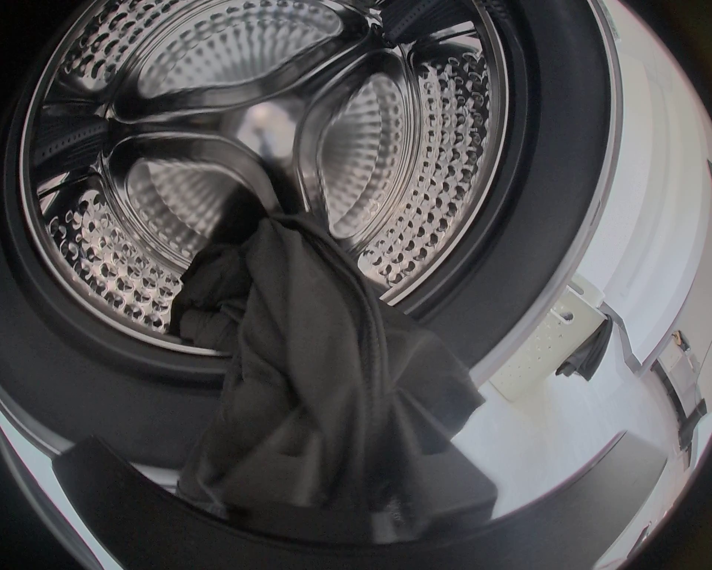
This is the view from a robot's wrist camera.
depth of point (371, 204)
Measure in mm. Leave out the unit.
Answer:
351
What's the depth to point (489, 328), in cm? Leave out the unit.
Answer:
10.3
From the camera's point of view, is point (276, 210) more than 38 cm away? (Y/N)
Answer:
N
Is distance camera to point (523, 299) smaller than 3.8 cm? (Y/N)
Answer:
N
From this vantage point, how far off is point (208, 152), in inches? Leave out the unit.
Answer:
6.7
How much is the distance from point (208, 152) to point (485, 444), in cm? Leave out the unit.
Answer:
67.9
